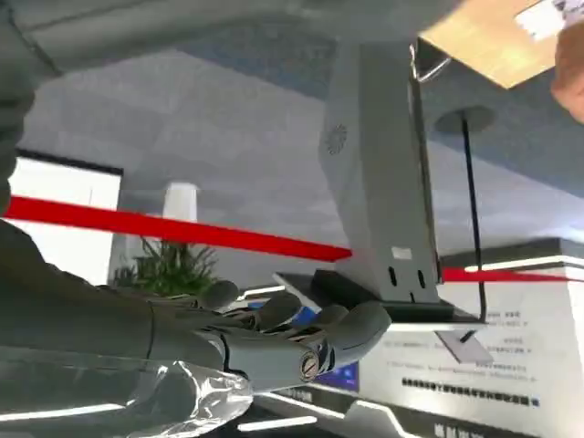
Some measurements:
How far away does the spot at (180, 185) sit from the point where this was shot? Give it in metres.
2.924
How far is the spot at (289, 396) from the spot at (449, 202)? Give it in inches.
197.1
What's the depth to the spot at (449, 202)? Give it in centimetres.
329.0
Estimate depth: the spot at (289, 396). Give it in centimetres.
686.9
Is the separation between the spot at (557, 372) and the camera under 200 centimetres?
no
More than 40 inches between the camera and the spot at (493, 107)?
yes
